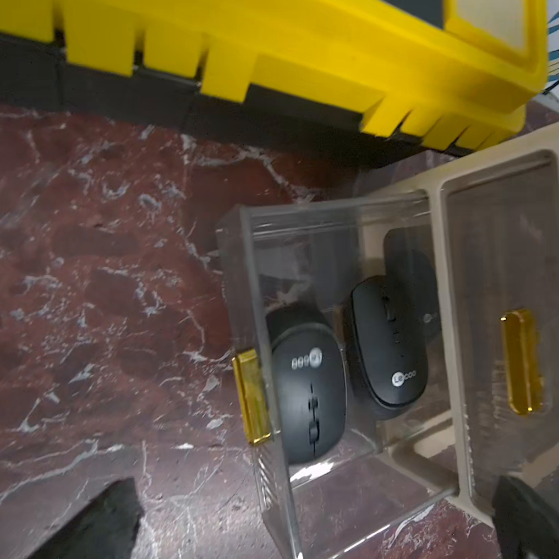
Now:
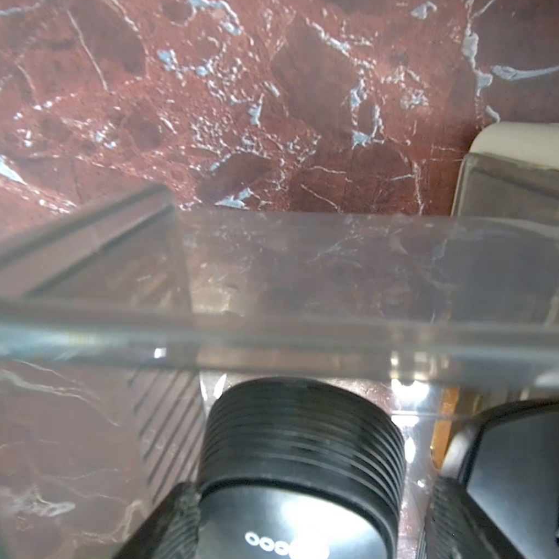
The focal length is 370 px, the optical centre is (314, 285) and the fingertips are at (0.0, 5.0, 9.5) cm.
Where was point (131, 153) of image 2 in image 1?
[2, 375]
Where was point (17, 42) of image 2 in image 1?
out of view
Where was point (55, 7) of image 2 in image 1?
out of view
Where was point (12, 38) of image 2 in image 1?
out of view
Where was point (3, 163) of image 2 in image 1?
out of view
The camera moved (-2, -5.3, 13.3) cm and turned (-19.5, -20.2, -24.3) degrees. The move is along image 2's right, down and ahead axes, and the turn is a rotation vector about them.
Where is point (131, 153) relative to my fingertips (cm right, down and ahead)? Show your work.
In image 1: (2, 375)
Lens distortion: small
With the camera's turn undone = (2, 375) rotated by (19.5, 20.2, 24.3) degrees = (189, 156)
Parallax in x = 189 − 131 = 58 px
Pixels from centre = 189 − 314 = -125 px
Depth = (focal length × move right − pixels from centre × move ahead) ÷ parallax = (370 × (-2) − (-125) × 13.3) ÷ 58 = (-740 − (-1662.5)) ÷ 58 = 922.5 ÷ 58 = 15.9 cm
Right of the camera ≈ -7.9 cm
Down from the camera ≈ -5.3 cm
Offset = (right, down, depth) − fingertips = (-7.9, -5.3, 15.9) − (0.0, 5.0, 9.5) = (-7.9, -10.3, 6.4) cm
If I closed now, would that point be between the fingertips? no
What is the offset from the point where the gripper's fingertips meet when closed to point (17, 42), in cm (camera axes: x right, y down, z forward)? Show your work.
In image 1: out of view, so can't triangulate
Estimated depth ≈ 13.5 cm
Right of the camera ≈ -10.9 cm
Down from the camera ≈ -8.3 cm
Offset = (right, down, depth) − fingertips = (-10.9, -8.3, 13.5) − (0.0, 5.0, 9.5) = (-10.9, -13.3, 4.0) cm
If I closed now, would that point be between the fingertips? no
